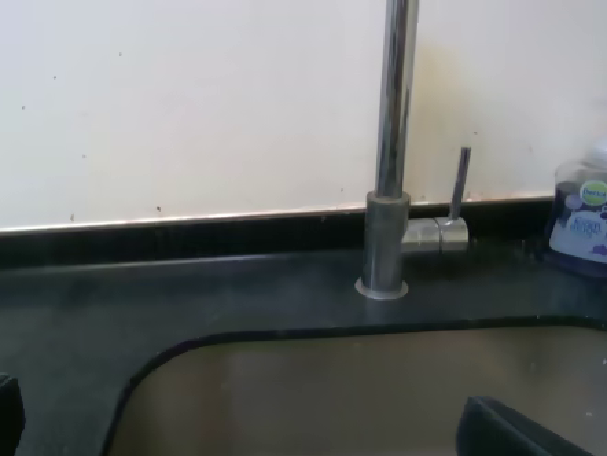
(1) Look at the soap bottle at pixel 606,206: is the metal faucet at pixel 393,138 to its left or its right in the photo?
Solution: left
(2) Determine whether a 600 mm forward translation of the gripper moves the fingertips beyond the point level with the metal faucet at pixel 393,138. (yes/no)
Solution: yes
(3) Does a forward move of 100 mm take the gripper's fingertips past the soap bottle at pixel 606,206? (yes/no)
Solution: no
